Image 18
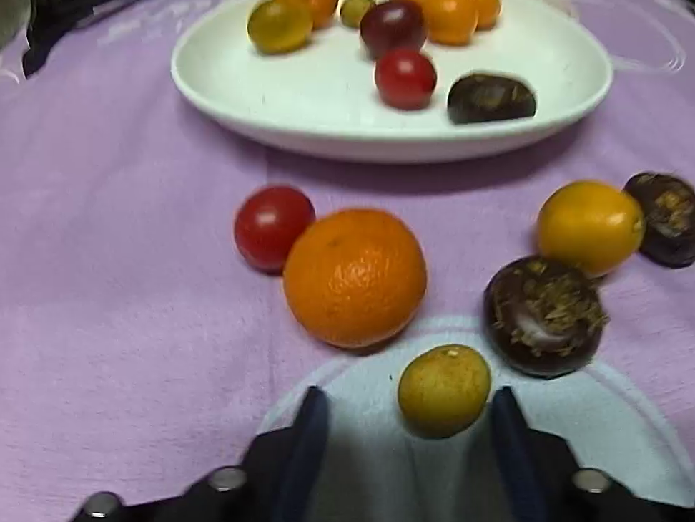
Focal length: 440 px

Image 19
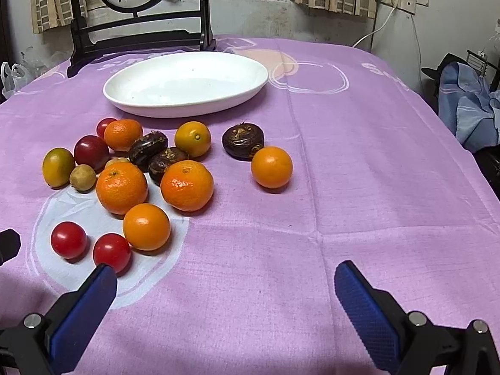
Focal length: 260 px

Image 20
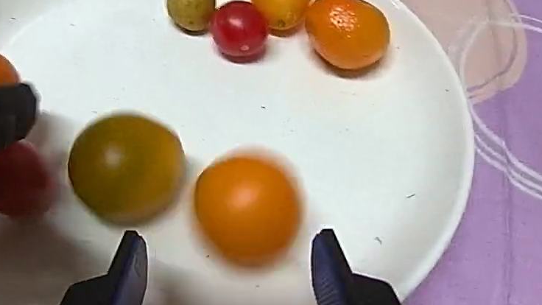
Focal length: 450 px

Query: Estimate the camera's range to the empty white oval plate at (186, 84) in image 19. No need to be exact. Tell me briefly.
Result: Looks like 41 centimeters.
